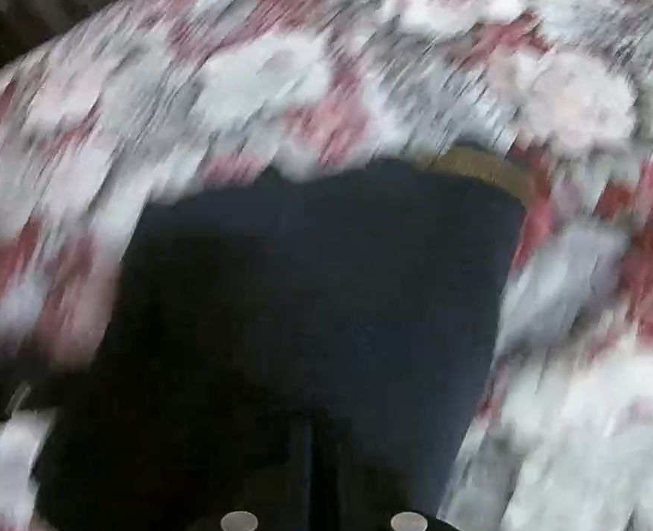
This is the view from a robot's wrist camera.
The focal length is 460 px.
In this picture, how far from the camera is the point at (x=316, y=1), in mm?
302

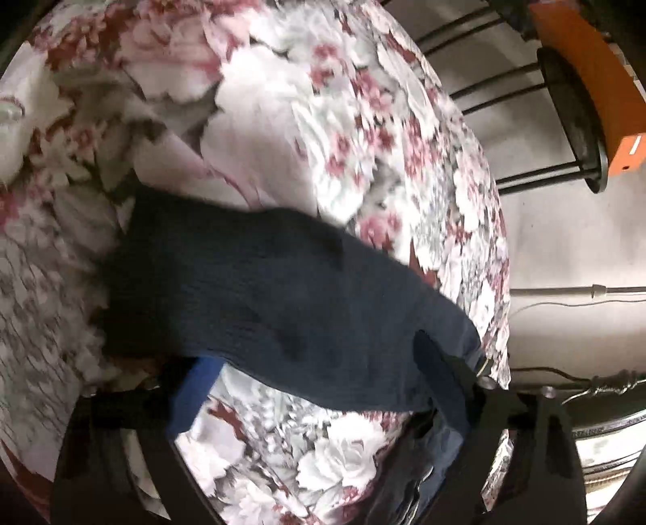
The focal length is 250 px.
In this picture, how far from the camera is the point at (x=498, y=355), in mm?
376

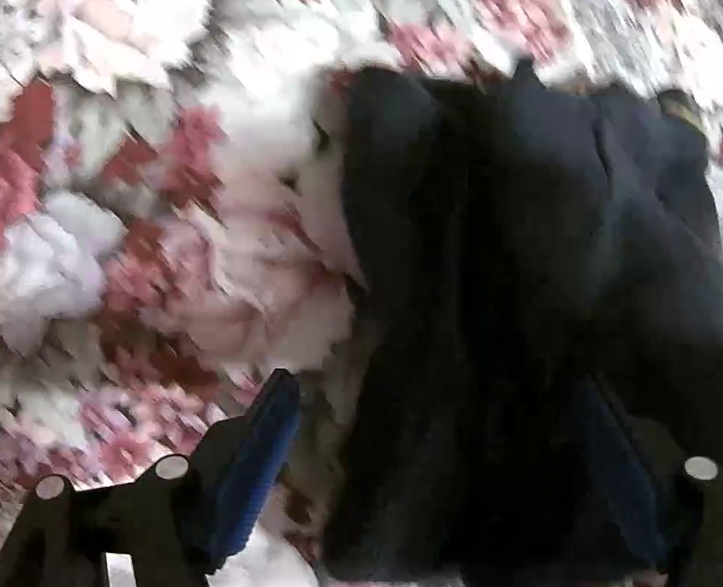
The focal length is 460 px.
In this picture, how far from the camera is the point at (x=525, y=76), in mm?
165

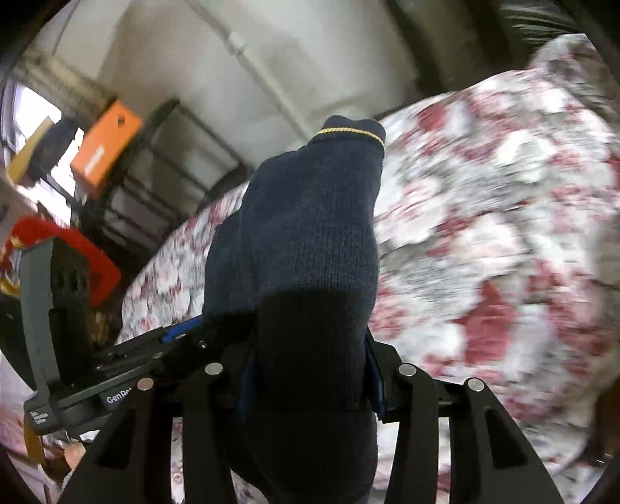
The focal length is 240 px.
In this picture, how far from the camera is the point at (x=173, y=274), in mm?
532

